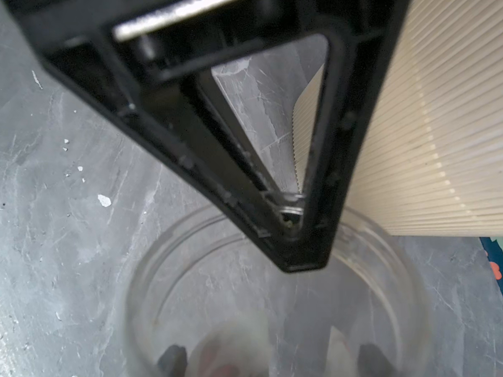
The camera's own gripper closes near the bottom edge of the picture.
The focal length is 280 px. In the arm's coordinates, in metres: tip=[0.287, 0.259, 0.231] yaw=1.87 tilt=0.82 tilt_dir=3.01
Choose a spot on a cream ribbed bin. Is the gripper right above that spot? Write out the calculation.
Cream ribbed bin: pixel (486, 157)
Going straight down, the gripper lands at: (265, 361)
Gap right in the image ≈ 0.123 m
Gap up in the image ≈ 0.087 m
Image right, in the arm's axes = (cos(yaw), sin(yaw)) = (cos(1.87), sin(1.87)) = (-0.295, 0.956)
Image up, in the arm's axes = (-sin(yaw), cos(yaw)) = (-0.956, -0.295)
Move = gap right · image right + gap up · image up = 0.123 · (-0.295, 0.956) + 0.087 · (-0.956, -0.295) = (-0.119, 0.092) m
Target = tip + move = (0.287, 0.259) + (-0.119, 0.092) = (0.168, 0.351) m
Distance to move = √((-0.119)² + 0.092²) = 0.150 m
Lined up (within 0.02 m)? 0.150 ≥ 0.02, so no
